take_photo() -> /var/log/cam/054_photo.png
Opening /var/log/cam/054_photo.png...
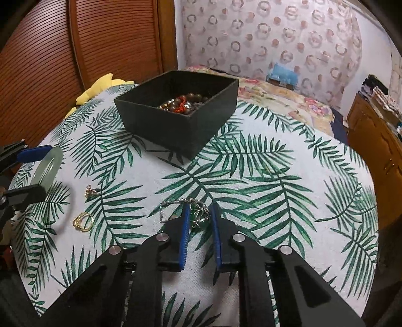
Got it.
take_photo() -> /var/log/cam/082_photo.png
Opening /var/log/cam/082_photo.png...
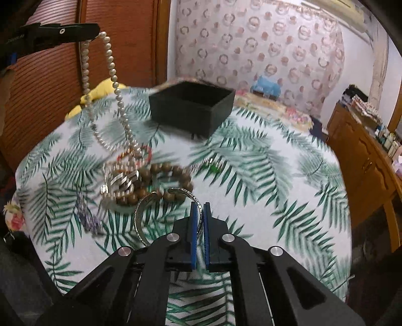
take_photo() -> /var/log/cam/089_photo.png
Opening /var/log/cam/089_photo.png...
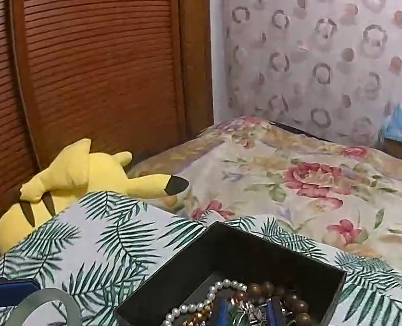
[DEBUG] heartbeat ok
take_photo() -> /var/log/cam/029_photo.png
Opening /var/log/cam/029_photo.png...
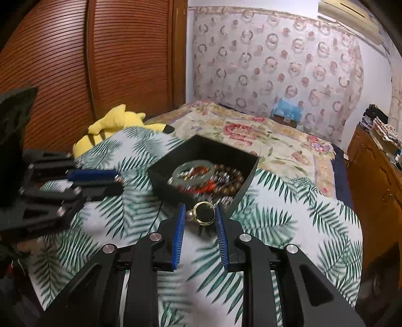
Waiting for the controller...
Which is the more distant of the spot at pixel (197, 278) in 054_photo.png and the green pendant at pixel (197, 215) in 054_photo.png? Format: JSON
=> {"result": "green pendant at pixel (197, 215) in 054_photo.png"}
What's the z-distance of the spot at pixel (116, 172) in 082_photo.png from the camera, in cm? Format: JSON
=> {"result_cm": 17.2}
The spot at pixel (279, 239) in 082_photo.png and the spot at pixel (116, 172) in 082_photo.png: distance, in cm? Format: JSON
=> {"result_cm": 20.7}
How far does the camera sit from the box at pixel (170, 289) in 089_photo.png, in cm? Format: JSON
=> {"result_cm": 23.2}
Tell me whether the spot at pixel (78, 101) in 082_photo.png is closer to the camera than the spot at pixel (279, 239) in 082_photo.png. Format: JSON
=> {"result": false}
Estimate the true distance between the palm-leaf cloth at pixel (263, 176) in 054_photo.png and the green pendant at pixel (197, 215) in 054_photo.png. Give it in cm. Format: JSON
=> {"result_cm": 8.1}
